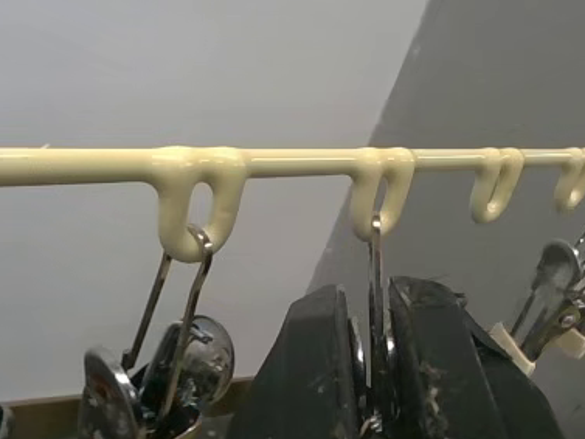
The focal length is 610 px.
Tell me the distance between the camera and the spot at pixel <444, 27>.
[A] 496 mm
[B] 263 mm
[C] 933 mm
C
is the spot at pixel <186, 174> further away than 150 mm from cam
[A] No
[B] Yes
A
The spot at pixel <421, 76> — depth?
[A] 530 mm
[B] 956 mm
B
